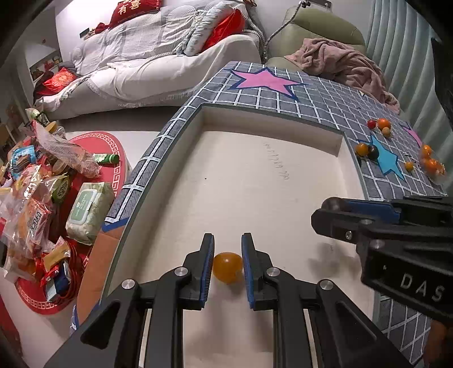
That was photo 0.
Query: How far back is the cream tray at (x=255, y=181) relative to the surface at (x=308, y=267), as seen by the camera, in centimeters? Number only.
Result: 5.1
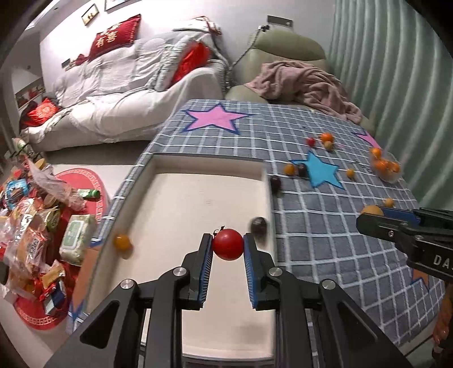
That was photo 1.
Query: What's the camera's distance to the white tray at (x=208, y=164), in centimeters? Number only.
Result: 30.6
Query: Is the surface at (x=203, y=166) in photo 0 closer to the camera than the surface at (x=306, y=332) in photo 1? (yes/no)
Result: No
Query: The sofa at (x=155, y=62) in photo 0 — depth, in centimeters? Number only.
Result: 81.1
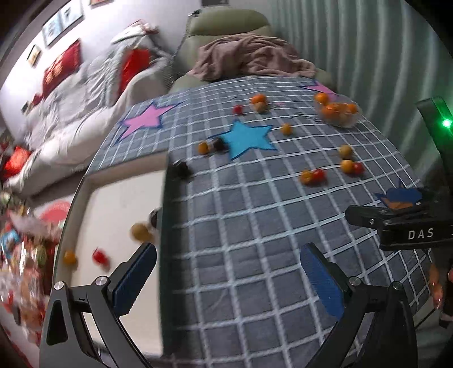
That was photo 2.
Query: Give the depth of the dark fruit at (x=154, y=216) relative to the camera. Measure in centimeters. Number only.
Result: 20.3
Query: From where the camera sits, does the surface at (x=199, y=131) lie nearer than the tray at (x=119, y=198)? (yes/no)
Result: No
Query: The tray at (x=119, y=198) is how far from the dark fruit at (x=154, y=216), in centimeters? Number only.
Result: 11.3
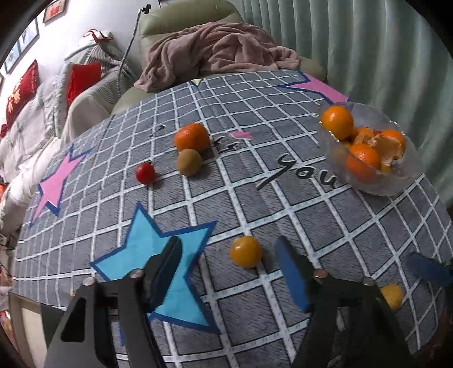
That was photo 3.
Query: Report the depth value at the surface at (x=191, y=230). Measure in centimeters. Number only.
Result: 13.9
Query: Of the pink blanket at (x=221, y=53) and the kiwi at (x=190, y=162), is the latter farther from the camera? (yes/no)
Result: No
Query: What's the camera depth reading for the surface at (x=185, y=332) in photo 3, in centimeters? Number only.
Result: 9.1
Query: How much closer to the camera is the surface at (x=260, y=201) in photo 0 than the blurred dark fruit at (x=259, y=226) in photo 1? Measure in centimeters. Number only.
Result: 5.0
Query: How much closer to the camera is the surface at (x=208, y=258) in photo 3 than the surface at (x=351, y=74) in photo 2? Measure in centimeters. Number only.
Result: 47.8
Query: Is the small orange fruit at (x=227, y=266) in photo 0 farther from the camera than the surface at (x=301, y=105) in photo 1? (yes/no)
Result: No
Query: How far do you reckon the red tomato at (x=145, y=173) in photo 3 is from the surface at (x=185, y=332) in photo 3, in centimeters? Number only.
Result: 15.1
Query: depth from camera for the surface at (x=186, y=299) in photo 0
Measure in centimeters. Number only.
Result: 6.5
